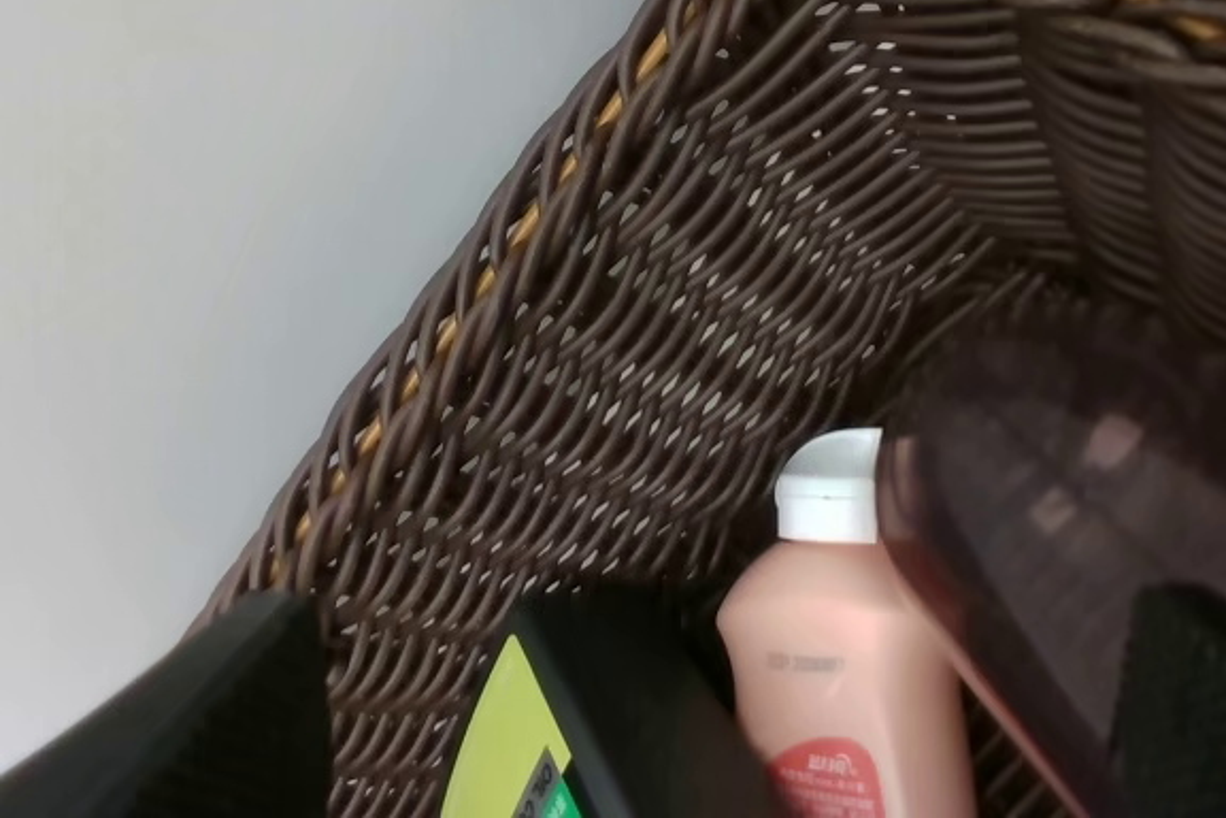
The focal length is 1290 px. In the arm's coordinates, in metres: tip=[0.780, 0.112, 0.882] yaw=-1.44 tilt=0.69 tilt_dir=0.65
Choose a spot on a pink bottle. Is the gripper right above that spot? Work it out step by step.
Pink bottle: at (841, 691)
Going straight down, the gripper lands at: (949, 594)
Error right in the picture ≈ -0.019 m
Error up in the picture ≈ -0.016 m
Picture right, in the arm's axes = (cos(yaw), sin(yaw)) = (cos(-1.44), sin(-1.44)) = (0.130, -0.991)
Picture up, in the arm's axes = (-sin(yaw), cos(yaw)) = (0.991, 0.130)
Move = error right × picture right + error up × picture up = -0.019 × (0.130, -0.991) + (-0.016) × (0.991, 0.130) = (-0.018, 0.017) m
New position = tip + move = (0.780, 0.112) + (-0.018, 0.017) = (0.762, 0.129) m
Distance to move = √((-0.018)² + 0.017²) = 0.025 m
Lined up (within 0.02 m)? 0.025 ≥ 0.02, so no
